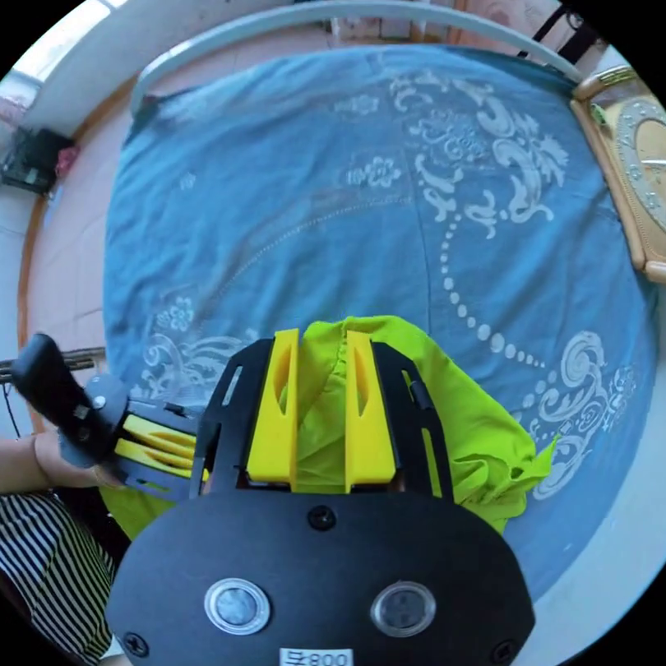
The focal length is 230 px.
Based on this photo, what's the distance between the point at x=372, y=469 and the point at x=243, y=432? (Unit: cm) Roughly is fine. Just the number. 4
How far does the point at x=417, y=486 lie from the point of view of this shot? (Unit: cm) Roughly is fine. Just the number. 5
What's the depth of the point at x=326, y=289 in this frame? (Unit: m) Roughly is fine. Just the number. 0.17
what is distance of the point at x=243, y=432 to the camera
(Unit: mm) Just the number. 65
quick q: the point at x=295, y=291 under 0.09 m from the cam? No
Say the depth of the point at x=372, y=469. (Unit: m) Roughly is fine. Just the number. 0.06
